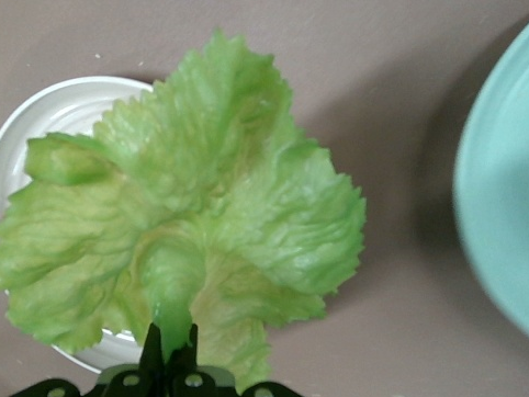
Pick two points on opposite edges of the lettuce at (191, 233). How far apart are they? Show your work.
Actual size ≈ 13.9 cm
Endpoints: (22, 330), (329, 155)
Apparent size = √((329 − 22)² + (330 − 155)²) = 353 px
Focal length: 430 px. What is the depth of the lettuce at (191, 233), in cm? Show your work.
Depth = focal length × actual size / apparent size = 430 × 13.9 / 353 = 16.9 cm
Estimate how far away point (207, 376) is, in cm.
12.0
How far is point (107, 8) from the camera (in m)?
0.257
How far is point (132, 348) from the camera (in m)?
0.293
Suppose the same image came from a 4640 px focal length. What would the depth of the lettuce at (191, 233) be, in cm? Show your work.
Depth = focal length × actual size / apparent size = 4640 × 13.9 / 353 = 182.7 cm
